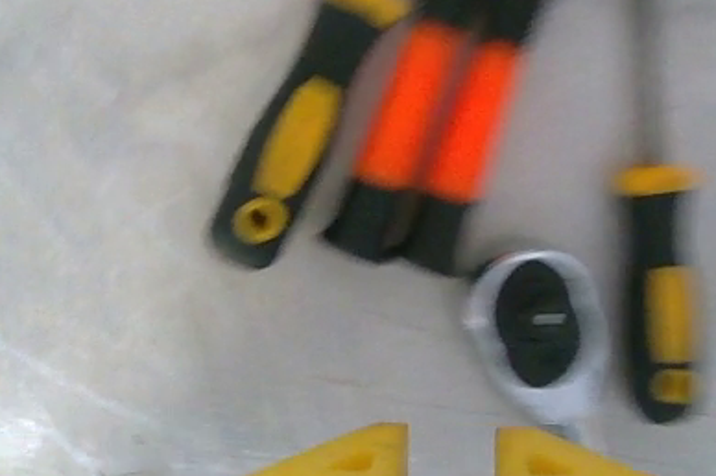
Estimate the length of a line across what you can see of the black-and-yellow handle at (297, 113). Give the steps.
Physical size: about 1.3 cm
Endpoints: (273, 100), (335, 133)
Apparent size = sqrt((335 - 273)^2 + (133 - 100)^2) = 70 px
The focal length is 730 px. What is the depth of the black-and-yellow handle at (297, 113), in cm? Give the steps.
Depth = focal length * physical size / apparent size = 730 * 1.3 / 70 = 13.6 cm
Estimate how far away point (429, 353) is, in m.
0.17
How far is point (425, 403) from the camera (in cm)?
16.9
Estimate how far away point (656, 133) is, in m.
0.17
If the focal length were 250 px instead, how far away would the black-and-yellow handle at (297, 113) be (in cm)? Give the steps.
Depth = focal length * physical size / apparent size = 250 * 1.3 / 70 = 4.6 cm
